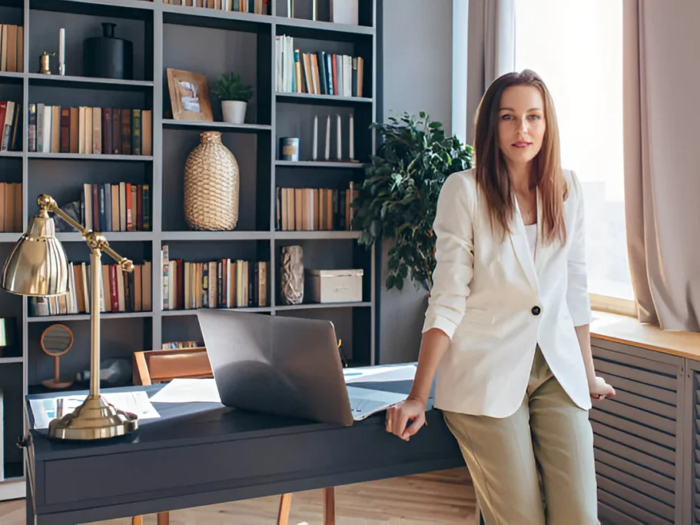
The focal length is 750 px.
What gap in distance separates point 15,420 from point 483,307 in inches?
114

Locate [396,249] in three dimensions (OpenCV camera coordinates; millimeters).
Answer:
(239, -67, 3828)

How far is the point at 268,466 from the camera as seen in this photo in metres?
1.53

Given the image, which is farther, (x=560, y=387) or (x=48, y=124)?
(x=48, y=124)

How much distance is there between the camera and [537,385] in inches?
66.6

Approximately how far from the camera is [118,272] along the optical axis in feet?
11.9

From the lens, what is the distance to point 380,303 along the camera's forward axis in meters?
4.11

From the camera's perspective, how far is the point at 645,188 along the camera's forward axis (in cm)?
305

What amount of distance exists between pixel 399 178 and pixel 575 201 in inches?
74.0

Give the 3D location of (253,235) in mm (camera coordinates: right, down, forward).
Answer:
(-491, -136, 3806)

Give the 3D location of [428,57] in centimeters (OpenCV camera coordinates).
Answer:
(44, -116, 425)

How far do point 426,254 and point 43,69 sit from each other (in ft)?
6.60

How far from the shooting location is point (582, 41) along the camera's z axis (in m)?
3.63

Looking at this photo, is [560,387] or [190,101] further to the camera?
[190,101]

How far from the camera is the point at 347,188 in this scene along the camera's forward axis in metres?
4.18

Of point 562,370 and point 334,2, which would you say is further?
point 334,2

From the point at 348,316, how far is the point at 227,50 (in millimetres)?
1617

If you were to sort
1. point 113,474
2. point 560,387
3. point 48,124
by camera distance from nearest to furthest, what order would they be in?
point 113,474 → point 560,387 → point 48,124

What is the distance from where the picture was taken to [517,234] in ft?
5.63

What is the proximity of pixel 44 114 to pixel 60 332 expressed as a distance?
103cm

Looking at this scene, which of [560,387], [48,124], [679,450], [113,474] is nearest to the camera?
[113,474]

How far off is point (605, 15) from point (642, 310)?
1381 millimetres

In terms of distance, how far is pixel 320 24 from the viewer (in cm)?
390
